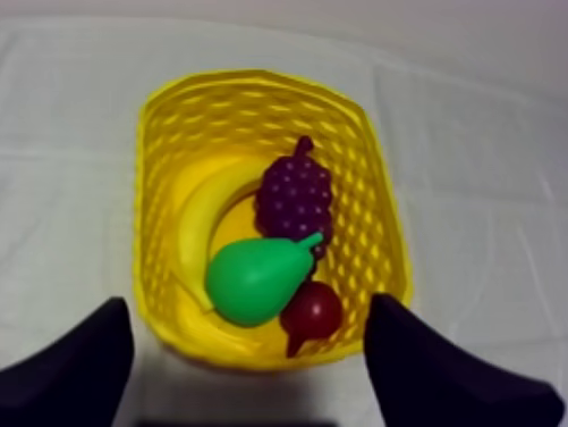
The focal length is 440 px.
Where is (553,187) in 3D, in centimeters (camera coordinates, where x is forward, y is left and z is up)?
(50.7, -36.0, 3.4)

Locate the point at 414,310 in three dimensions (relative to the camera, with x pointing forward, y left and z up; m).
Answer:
(0.380, -0.118, -0.087)

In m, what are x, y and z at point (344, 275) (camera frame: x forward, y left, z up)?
(0.354, -0.049, -0.050)

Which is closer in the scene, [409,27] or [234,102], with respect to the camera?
[234,102]

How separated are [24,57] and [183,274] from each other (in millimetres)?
319

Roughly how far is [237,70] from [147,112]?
7.6 cm

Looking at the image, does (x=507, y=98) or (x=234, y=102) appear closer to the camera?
(x=234, y=102)

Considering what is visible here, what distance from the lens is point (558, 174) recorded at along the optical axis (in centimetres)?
52.3

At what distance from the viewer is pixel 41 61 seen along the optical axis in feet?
1.35

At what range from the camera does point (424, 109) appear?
50.3 cm

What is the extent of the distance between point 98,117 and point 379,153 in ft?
0.88

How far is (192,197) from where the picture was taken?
36.5cm

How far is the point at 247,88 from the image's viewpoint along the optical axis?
337mm

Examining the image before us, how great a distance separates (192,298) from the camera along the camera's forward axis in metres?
0.33

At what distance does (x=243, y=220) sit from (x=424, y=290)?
0.587 ft

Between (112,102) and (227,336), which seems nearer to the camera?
(227,336)

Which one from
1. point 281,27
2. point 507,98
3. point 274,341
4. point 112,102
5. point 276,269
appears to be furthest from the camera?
point 507,98

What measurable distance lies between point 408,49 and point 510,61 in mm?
167

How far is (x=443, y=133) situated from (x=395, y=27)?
0.493ft

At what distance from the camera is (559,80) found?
1.908 ft

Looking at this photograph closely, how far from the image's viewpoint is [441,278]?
403 millimetres

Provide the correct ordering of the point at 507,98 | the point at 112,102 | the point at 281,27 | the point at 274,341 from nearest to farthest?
the point at 274,341
the point at 112,102
the point at 281,27
the point at 507,98

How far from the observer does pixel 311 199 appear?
348 millimetres
